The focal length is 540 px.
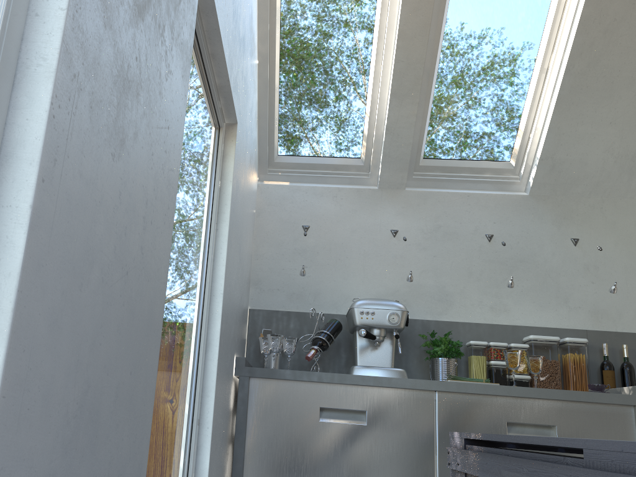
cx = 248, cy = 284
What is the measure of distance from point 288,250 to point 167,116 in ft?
7.78

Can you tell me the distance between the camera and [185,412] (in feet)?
6.67

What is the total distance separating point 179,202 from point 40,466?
1174 millimetres

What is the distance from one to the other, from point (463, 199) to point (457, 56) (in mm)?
887

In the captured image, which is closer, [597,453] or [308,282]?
[597,453]

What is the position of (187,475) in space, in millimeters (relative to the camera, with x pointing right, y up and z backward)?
(-255, -748, -2131)

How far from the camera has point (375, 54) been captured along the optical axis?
3.35 metres

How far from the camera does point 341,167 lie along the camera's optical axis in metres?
3.76

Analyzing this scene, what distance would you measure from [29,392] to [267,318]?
284 cm

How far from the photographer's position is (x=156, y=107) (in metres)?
1.19

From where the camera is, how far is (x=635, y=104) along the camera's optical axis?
3213mm

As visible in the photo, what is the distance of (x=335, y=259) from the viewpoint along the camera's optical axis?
3.57 metres

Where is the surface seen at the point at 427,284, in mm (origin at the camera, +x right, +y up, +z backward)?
(1133, 5, -3482)

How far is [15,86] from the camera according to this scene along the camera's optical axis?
2.34 ft

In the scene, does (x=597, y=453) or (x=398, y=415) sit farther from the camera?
(x=398, y=415)

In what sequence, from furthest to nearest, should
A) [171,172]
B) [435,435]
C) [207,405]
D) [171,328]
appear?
[435,435] → [207,405] → [171,328] → [171,172]

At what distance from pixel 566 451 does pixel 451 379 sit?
1.73 meters

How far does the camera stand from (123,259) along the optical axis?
1.02 m

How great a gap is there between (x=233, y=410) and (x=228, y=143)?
1.40 metres

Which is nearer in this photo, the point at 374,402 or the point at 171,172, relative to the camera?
the point at 171,172

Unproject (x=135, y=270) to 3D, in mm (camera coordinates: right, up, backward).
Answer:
(-232, 29, -1096)

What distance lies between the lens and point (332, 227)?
363 cm

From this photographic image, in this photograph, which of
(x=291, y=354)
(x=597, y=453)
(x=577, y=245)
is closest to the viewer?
(x=597, y=453)
